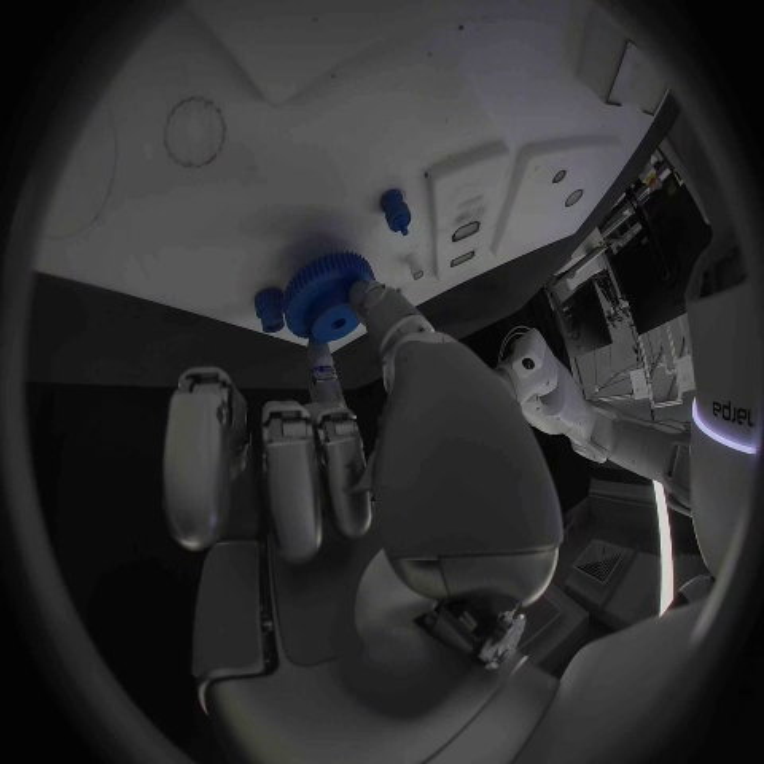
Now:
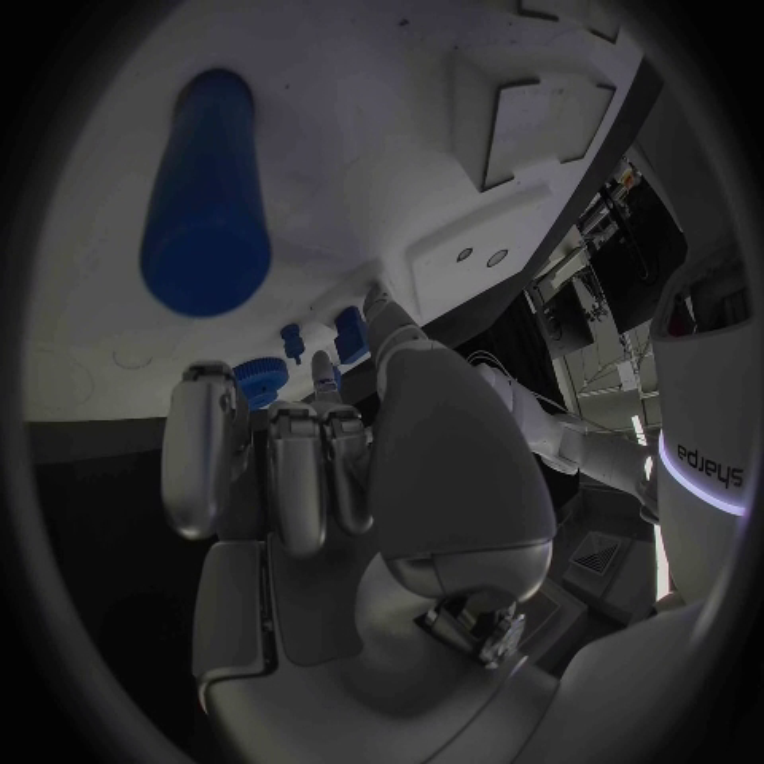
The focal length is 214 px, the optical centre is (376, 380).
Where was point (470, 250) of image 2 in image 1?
[564, 174]
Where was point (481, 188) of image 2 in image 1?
[605, 99]
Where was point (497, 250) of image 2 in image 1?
[576, 188]
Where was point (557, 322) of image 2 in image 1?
[576, 320]
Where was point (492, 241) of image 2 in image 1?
[578, 174]
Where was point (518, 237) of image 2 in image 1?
[590, 183]
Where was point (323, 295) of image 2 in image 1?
[446, 158]
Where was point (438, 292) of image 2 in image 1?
[521, 220]
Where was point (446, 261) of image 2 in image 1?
[544, 178]
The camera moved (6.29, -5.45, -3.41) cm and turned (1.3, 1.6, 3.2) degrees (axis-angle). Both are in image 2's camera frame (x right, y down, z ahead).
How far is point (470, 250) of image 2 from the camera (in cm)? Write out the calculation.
Match in image 1: (564, 174)
Lens distortion: too large to triangulate
Estimated depth: about 13.6 cm
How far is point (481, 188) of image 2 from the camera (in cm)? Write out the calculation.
Match in image 1: (605, 99)
Lens distortion: too large to triangulate
Estimated depth: about 6.7 cm
